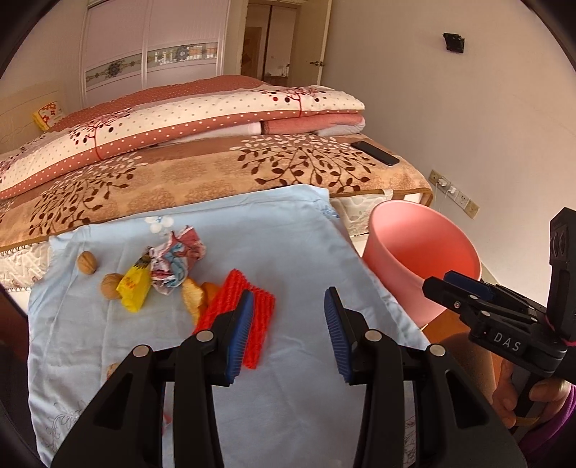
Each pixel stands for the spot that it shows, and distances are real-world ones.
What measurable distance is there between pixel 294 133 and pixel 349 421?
0.701 metres

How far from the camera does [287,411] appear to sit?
154 mm

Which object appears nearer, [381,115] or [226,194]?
[226,194]

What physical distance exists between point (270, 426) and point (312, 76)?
2924 millimetres

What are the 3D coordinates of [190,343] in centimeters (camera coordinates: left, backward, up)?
(3.6, -7.0, -3.9)

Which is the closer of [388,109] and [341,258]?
[341,258]

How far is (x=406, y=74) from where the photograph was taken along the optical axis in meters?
1.130

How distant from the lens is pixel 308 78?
2.232m

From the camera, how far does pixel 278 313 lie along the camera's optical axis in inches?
9.26

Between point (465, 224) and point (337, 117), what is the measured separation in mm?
1051

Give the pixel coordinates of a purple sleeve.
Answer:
(556, 428)

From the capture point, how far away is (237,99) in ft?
1.656

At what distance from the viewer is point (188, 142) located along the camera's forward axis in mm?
538

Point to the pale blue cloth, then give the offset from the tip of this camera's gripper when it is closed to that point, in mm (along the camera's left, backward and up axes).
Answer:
[288,244], offset (0, -188, 24)

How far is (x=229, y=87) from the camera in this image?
1.121 m

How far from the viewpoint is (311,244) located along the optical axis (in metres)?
0.323

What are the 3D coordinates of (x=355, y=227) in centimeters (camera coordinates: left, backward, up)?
(-18.8, -60.6, 2.9)

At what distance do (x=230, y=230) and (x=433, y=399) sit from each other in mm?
318

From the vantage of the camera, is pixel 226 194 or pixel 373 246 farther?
pixel 226 194

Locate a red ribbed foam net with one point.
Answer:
(261, 318)
